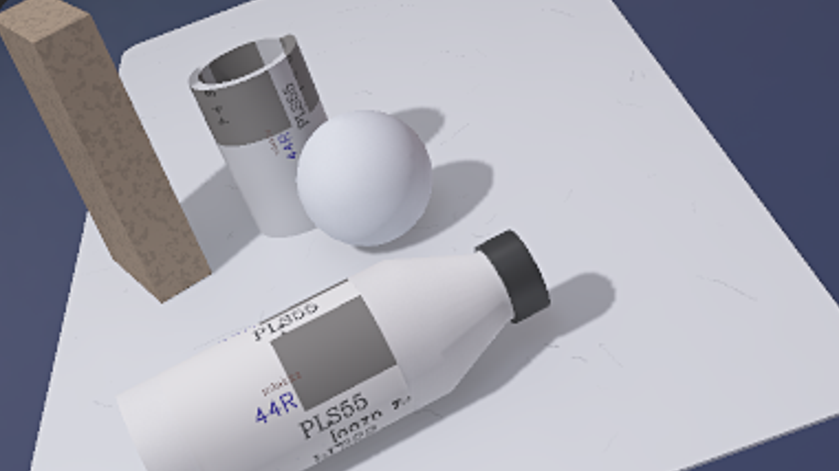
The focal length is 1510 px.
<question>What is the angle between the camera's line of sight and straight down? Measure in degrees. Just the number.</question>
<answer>63</answer>
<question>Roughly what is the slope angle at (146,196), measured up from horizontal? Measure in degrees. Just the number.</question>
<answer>90</answer>
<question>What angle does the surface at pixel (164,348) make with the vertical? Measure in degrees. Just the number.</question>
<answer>90</answer>
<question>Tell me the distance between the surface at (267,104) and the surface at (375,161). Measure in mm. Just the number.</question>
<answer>67</answer>
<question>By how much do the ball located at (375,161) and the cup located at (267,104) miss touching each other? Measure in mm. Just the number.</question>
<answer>11</answer>
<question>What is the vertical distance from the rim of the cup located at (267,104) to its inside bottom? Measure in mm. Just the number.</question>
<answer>75</answer>
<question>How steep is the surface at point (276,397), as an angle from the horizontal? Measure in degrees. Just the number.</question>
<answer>59</answer>
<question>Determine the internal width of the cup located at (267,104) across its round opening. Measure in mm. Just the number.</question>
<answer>42</answer>
